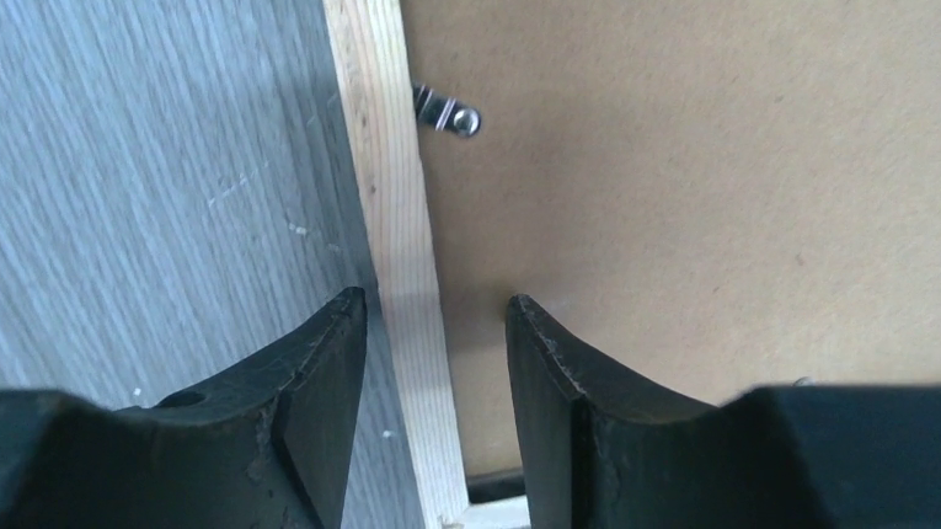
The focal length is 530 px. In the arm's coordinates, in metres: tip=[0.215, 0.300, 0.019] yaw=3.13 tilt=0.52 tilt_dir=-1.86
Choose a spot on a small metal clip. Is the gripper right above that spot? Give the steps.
Small metal clip: at (453, 117)
Where the gripper would land: (434, 304)
Error right in the picture ~ 0.004 m
Error up in the picture ~ 0.052 m
Picture right, in the arm's axes = (cos(yaw), sin(yaw)) = (cos(3.13), sin(3.13)) = (-1.000, 0.012)
Picture up, in the arm's axes = (-sin(yaw), cos(yaw)) = (-0.012, -1.000)
Move = error right * picture right + error up * picture up = 0.004 * (-1.000, 0.012) + 0.052 * (-0.012, -1.000) = (-0.005, -0.052) m
Target = tip + move = (0.215, 0.300) + (-0.005, -0.052) = (0.210, 0.248) m
Distance to move = sqrt((-0.005)**2 + (-0.052)**2) = 0.052 m
Lined up (within 0.02 m)? 0.052 >= 0.02, so no
